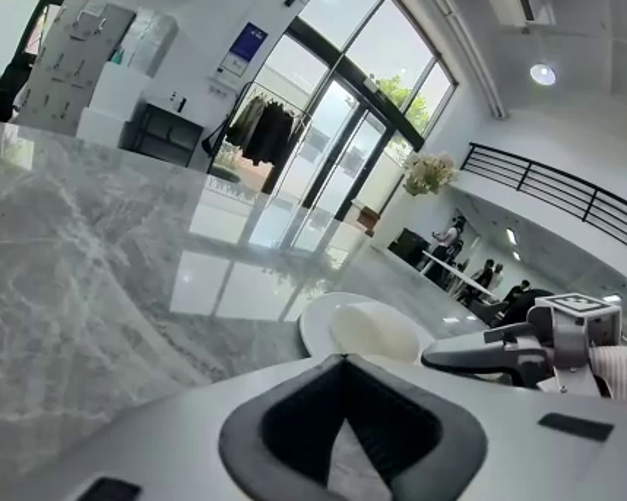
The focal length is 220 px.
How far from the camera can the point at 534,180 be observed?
123.64 inches

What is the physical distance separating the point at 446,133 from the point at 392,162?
147.4 centimetres

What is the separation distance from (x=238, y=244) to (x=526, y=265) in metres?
8.22

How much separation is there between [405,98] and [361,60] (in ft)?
4.05

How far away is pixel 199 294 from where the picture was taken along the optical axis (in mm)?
186

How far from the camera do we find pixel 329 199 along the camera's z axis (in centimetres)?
421.8

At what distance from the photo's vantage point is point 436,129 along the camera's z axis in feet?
13.22

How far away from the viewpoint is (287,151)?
3.41 metres

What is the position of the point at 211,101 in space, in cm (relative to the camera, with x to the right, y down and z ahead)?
(-133.6, -186.6, 240.4)

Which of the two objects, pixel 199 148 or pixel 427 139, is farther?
pixel 427 139

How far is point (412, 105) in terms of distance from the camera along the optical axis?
12.483 ft

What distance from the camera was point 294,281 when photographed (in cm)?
28.7

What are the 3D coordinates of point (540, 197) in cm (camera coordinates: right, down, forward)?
(445.3, -106.8, 300.7)

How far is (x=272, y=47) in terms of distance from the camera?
7.631 ft

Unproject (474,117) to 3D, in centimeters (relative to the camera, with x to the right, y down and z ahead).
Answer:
(384.5, -331.3, 407.1)

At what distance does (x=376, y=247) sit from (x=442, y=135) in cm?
489.8

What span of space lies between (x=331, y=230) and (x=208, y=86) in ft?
9.58

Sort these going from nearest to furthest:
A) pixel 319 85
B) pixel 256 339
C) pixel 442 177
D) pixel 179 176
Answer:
pixel 256 339 → pixel 179 176 → pixel 442 177 → pixel 319 85

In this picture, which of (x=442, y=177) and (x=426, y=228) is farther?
(x=426, y=228)

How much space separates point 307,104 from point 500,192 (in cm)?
424.2

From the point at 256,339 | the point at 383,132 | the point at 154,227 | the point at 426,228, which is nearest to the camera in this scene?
the point at 256,339

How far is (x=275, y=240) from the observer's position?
1.225 feet
